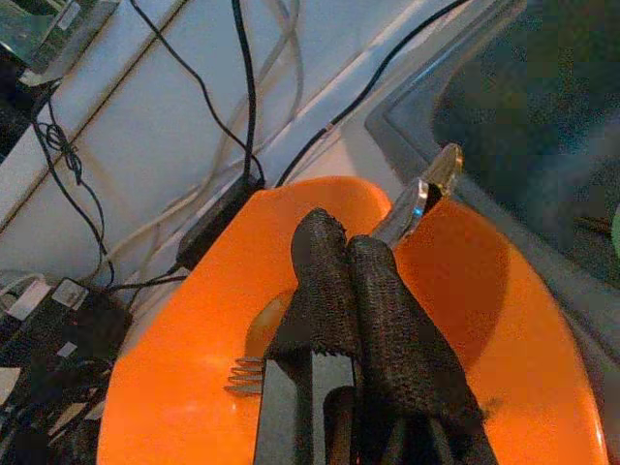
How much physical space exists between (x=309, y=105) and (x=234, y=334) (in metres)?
0.290

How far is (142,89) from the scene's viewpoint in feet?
1.359

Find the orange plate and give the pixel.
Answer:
[504,321]

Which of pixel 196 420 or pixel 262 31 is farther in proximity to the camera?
pixel 262 31

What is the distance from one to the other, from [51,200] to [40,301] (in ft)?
0.419

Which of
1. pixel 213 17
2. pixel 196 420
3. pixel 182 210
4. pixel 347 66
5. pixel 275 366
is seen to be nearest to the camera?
pixel 275 366

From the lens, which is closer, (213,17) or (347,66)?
(213,17)

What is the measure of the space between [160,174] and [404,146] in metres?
0.300

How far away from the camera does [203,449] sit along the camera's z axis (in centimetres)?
22.5

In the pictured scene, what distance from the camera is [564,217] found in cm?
35.8

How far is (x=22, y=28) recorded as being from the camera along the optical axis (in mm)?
352

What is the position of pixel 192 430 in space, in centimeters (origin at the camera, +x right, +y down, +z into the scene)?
(-7.2, 11.8, 23.3)

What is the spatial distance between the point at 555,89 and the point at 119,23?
1.397ft

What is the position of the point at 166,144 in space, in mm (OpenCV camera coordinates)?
(-169, -103, 451)

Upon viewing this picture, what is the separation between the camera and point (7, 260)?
0.532m

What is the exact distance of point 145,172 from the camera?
471 millimetres

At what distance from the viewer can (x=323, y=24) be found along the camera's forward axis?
0.410 metres

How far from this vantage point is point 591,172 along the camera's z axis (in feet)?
1.219
